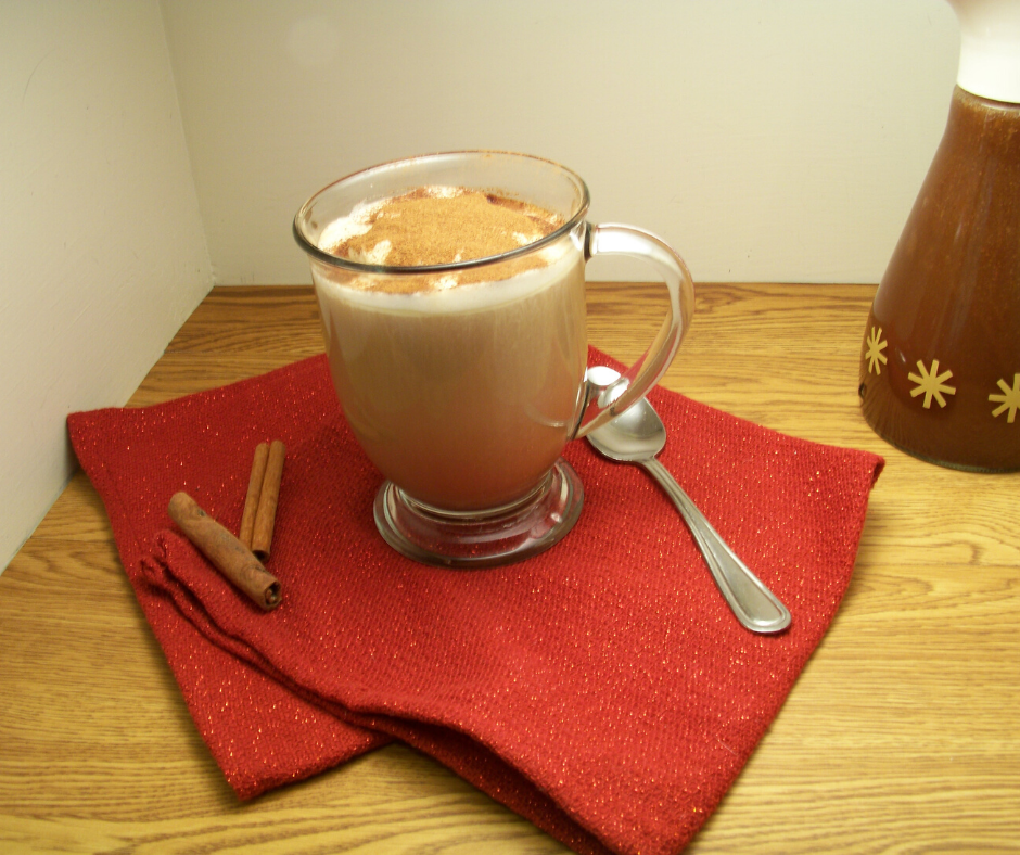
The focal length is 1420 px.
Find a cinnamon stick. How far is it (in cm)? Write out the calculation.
Position in the image: (268, 501)
Edge pixels: (258, 559), (278, 439)
Span in pixels = sqrt((278 - 258)^2 + (559 - 439)^2) = 122 px
True span ≈ 4.3 cm
Depth = focal length * true span / span in pixels = 1420 * 4.3 / 122 = 50.0 cm
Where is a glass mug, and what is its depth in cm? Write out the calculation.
Position in the image: (476, 359)
Edge pixels: (476, 151), (476, 564)
Span in pixels = 564 - 151 = 413 px
True span ≈ 13.3 cm
Depth = focal length * true span / span in pixels = 1420 * 13.3 / 413 = 45.7 cm
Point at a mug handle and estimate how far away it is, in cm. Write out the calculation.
Position in the image: (662, 342)
Edge pixels: (619, 413), (651, 233)
Span in pixels = sqrt((651 - 619)^2 + (413 - 233)^2) = 183 px
True span ≈ 6.1 cm
Depth = focal length * true span / span in pixels = 1420 * 6.1 / 183 = 47.3 cm
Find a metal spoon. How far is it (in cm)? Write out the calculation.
Position in the image: (718, 557)
Edge pixels: (588, 370), (775, 630)
Span in pixels = sqrt((775 - 588)^2 + (630 - 370)^2) = 320 px
True span ≈ 11.0 cm
Depth = focal length * true span / span in pixels = 1420 * 11.0 / 320 = 48.8 cm
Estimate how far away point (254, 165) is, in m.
0.660
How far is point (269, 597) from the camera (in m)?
0.465
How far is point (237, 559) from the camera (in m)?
0.468
